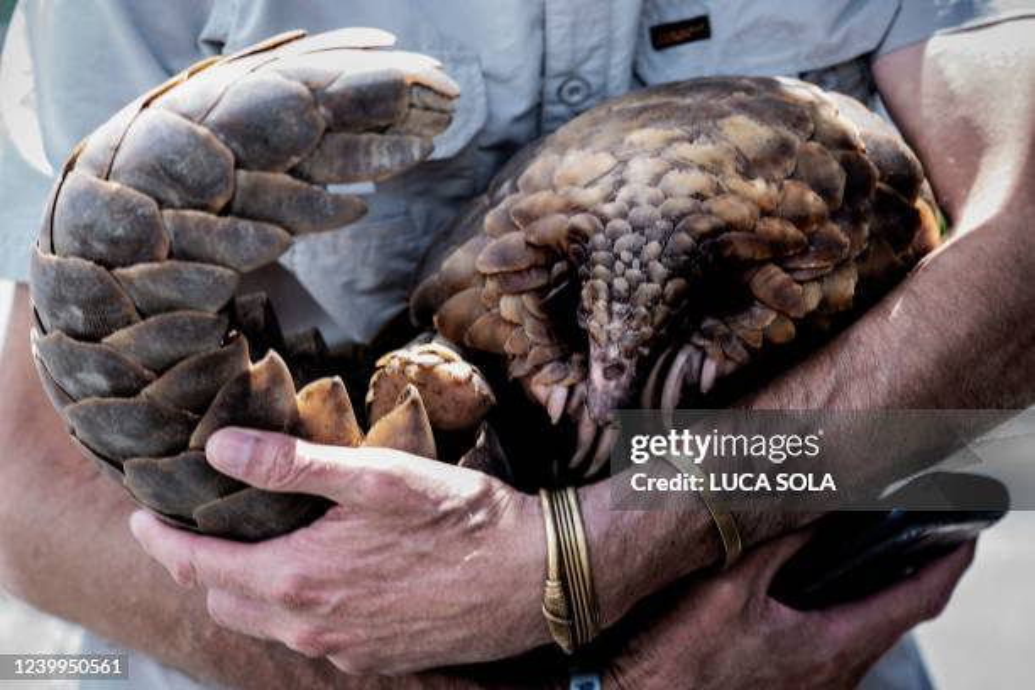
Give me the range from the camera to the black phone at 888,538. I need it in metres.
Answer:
Somewhere near 0.827 m.
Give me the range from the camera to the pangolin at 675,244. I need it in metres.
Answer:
Somewhere near 0.707 m.
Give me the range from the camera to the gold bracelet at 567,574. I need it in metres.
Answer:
Somewhere near 0.784 m.
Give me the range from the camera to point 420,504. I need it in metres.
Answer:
Somewhere near 0.754 m.
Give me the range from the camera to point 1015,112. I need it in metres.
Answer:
Somewhere near 0.899 m.
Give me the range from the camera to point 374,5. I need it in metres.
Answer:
Somewhere near 0.871 m.
